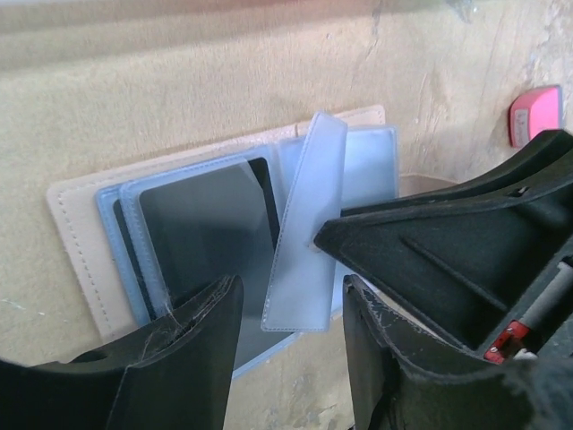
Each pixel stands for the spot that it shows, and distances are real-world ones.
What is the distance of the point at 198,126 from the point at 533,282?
0.460 feet

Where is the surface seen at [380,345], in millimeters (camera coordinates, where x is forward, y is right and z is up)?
(79, 20, -27)

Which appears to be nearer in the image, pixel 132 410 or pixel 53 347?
pixel 132 410

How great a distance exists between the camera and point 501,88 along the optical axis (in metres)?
0.284

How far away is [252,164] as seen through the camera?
162 mm

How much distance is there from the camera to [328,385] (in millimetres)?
218

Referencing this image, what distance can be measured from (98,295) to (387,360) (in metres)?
0.112

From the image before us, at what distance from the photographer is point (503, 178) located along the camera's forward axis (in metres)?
0.166

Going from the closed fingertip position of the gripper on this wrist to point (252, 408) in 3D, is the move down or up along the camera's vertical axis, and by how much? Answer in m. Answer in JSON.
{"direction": "down", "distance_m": 0.069}

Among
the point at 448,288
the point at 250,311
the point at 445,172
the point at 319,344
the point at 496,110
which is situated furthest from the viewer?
the point at 496,110

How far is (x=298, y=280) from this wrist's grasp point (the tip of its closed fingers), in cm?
2.8

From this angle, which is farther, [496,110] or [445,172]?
[496,110]

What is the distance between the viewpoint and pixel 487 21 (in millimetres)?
261

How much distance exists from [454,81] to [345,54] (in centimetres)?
9.9

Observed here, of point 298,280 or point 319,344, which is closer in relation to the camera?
point 298,280

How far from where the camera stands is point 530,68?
0.305m

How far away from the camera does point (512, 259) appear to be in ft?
0.465

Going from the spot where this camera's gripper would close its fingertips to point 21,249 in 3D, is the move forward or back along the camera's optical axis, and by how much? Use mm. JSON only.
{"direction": "back", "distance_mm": 21}

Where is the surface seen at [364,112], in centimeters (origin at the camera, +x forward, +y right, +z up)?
(20.2, 4.2, 5.4)

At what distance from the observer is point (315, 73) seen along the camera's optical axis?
0.602 feet

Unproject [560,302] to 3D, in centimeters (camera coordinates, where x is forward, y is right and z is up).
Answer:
(13.6, 10.3, -3.3)

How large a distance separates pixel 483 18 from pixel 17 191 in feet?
0.946

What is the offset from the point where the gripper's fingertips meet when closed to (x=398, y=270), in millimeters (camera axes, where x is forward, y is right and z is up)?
(6, 44, 4)

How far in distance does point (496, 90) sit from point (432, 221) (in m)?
0.191

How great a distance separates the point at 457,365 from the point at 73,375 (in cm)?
5.5

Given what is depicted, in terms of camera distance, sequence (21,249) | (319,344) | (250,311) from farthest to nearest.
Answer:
(319,344) > (250,311) > (21,249)

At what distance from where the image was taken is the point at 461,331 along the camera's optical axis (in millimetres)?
149
